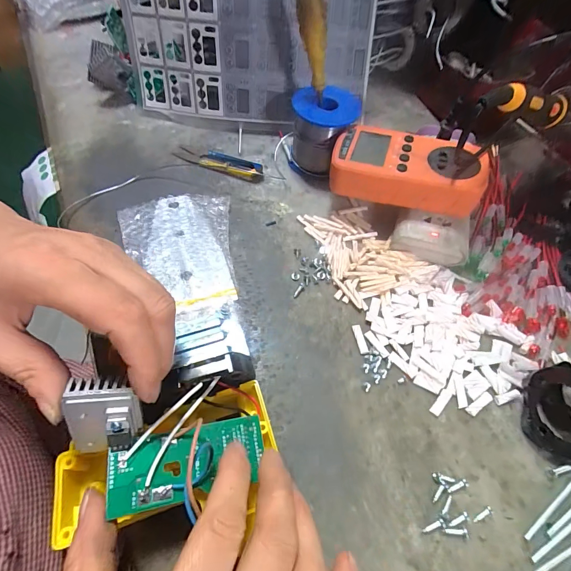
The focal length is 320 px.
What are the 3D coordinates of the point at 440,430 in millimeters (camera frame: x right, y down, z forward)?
(107, 100, 222)

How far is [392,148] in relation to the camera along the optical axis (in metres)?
0.281

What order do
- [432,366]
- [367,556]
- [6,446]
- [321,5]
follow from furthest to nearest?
[6,446] > [321,5] > [432,366] > [367,556]

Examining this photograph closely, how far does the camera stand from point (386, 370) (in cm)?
23.8

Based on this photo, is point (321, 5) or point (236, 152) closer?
point (321, 5)

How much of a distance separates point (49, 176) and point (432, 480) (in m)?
0.427

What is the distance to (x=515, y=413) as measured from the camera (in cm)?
23.1

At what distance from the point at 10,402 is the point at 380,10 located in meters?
0.620

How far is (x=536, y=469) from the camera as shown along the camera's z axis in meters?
0.213

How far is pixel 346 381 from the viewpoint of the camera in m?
0.235

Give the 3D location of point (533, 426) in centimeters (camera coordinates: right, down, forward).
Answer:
(16.8, 9.6, 21.8)

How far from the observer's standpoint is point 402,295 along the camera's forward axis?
0.890 feet

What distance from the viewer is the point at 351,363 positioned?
242mm

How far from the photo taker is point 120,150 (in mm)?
340

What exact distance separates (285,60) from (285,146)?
0.270ft

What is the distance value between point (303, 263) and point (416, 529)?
20.0 cm

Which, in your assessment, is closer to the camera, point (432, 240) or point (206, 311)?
point (206, 311)

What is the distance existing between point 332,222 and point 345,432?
18.3 centimetres

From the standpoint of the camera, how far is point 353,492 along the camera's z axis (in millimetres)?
201

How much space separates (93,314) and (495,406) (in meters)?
0.261

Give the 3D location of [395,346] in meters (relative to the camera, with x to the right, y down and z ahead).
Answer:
(0.085, 0.047, 0.249)

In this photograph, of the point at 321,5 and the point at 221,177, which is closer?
the point at 321,5

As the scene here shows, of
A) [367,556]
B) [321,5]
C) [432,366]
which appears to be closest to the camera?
[367,556]
